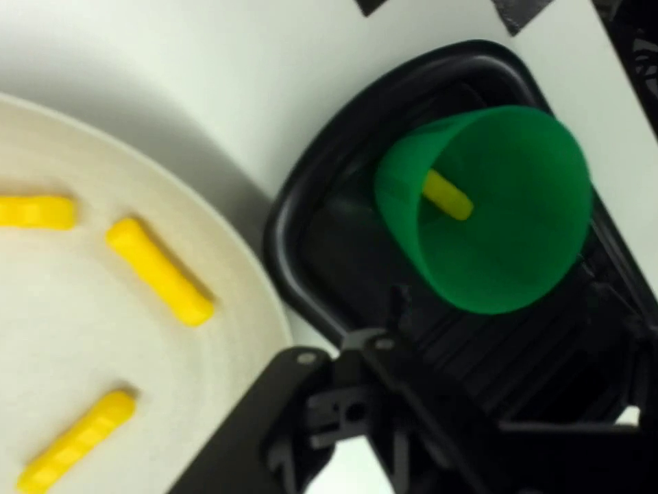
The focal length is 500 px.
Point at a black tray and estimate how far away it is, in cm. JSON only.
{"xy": [536, 359], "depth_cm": 31.0}
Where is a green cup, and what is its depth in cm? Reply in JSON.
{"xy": [493, 259], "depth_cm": 22.7}
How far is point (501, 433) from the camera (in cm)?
8.7
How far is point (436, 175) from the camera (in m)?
0.243
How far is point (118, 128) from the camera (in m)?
0.202
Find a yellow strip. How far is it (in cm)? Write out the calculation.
Position in the image: (128, 239)
Edge pixels: (114, 224), (205, 321)
Size in pixels = sqrt((205 - 114)^2 + (321 - 224)^2) = 133 px
Actual size: about 5.3 cm
Depth = focal length * actual size / size in pixels = 500 * 5.3 / 133 = 19.9 cm
